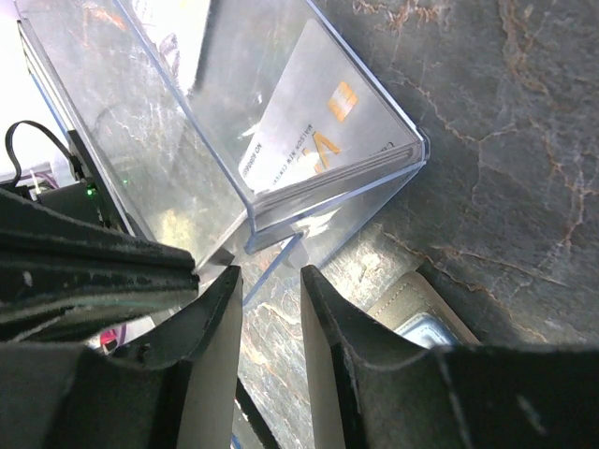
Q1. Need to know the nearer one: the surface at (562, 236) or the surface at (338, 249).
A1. the surface at (562, 236)

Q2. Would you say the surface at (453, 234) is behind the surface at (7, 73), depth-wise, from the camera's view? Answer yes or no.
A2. no

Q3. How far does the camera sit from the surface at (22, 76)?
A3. 0.603 metres

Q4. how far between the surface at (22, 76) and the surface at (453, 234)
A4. 0.719 metres

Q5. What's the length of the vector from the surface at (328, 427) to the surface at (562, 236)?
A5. 0.070 metres

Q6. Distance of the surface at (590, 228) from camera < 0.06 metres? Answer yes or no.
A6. no

